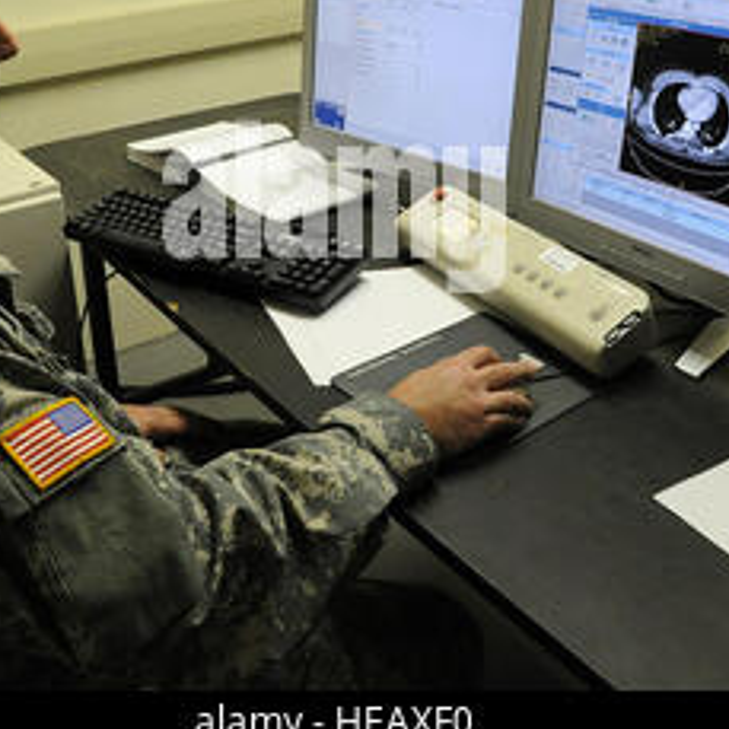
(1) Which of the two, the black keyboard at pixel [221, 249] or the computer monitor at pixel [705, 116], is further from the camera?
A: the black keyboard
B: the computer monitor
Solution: A: the black keyboard
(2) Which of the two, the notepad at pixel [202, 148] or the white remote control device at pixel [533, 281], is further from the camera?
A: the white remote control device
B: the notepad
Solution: B: the notepad
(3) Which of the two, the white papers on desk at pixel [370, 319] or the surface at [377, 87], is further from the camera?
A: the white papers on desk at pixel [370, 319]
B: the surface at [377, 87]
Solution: B: the surface at [377, 87]
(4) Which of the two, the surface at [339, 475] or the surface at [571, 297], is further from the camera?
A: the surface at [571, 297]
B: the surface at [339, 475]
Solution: A: the surface at [571, 297]
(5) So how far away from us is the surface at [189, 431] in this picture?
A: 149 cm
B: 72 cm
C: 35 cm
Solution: A: 149 cm
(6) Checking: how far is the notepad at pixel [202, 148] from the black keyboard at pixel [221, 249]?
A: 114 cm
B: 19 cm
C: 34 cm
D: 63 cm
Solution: C: 34 cm
